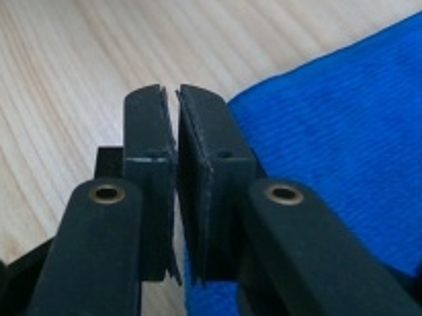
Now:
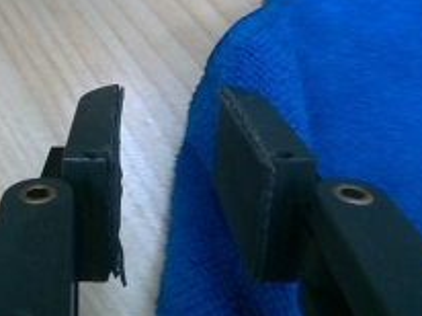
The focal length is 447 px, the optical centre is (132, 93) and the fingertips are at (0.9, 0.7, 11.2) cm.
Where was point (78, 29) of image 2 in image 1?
[187, 57]
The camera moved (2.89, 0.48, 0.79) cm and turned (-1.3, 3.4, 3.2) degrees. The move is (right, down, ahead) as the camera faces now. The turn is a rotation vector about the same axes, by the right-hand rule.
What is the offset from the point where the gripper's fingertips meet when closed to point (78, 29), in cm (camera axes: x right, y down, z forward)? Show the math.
In image 1: (187, 57)
Lens distortion: small
Without the rotation = (187, 57) rotated by (1.3, -3.4, -3.2) degrees = (158, 45)
Shift in x = 158 - 78 = 80 px
Pixels from centre = 158 - 132 = 26 px
Depth = (focal length * move right - pixels from centre * move ahead) / shift = (447 * 2.89 - 26 * 0.79) / 80 = (1291.83 - 20.54) / 80 = 1271.29 / 80 = 15.9 cm
Right of the camera = (x - centre x) * depth / focal length = (78 - 132) * 15.9 / 447 = -1.9 cm
Down from the camera = (y - centre y) * depth / focal length = (29 - 93) * 15.9 / 447 = -2.3 cm
From the fingertips = (right, down, depth) - fingertips = (-1.9, -2.3, 15.9) - (0.9, 0.7, 11.2) = (-2.8, -3.0, 4.7) cm
Between the fingers? no
